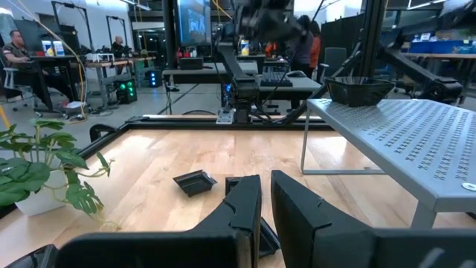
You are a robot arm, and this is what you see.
How far must the arm move sideways so the gripper is aligned with the plate at <195, 181>? Tell me briefly.
9.6 cm left to line up with the plate at <195, 181>.
Determine, in the wrist camera frame, whether the TCP must shift up or down to point straight at the plate at <195, 181>. Tell me briefly.
Down.
How far does the arm still need to advance before the fingertips are even with the plate at <195, 181>? Tell me briefly.
Still 30.2 cm.
